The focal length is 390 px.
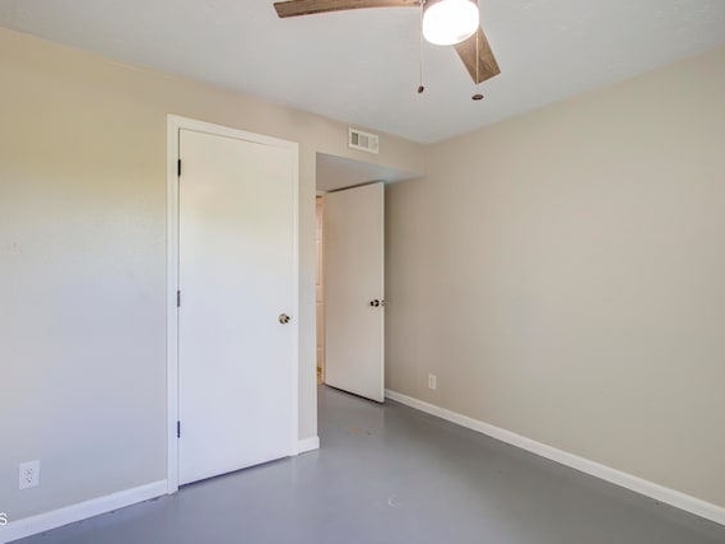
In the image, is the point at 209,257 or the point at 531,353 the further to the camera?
the point at 531,353

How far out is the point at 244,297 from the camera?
2.45 meters

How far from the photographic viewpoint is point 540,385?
107 inches

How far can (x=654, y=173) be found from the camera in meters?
2.23

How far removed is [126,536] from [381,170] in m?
2.90

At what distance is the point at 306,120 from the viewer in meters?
2.72

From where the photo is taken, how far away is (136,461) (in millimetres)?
2058

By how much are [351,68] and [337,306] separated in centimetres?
246

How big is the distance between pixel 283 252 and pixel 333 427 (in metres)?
1.47

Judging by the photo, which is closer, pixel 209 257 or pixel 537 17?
pixel 537 17

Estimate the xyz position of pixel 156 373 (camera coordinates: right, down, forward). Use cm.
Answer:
(-115, 56, 212)

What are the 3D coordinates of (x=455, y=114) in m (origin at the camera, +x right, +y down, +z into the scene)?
(0.65, -1.11, 2.78)

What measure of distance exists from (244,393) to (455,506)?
4.52ft

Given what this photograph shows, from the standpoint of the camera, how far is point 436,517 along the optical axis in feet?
6.51

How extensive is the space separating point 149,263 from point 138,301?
215 mm

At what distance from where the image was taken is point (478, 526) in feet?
6.30

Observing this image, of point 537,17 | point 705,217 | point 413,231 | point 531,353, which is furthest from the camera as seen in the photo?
point 413,231

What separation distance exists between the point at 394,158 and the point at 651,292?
6.56 ft

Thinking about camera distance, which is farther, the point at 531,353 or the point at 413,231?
the point at 413,231

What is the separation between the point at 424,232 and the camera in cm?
354

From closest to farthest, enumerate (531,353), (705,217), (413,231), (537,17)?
(537,17)
(705,217)
(531,353)
(413,231)

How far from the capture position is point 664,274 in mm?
2182

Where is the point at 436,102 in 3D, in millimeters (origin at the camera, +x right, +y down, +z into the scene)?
(482, -1114, 2589)
